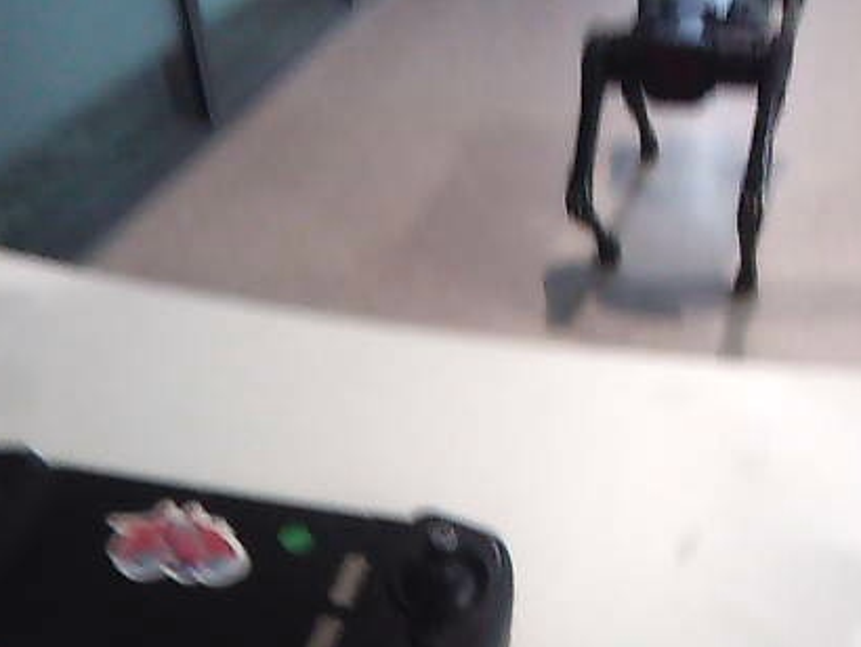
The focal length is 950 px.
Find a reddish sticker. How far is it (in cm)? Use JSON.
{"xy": [185, 545], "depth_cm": 31.3}
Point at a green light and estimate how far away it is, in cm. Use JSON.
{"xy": [292, 534], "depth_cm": 31.5}
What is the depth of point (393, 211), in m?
2.036
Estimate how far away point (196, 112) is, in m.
2.264
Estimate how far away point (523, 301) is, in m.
1.745
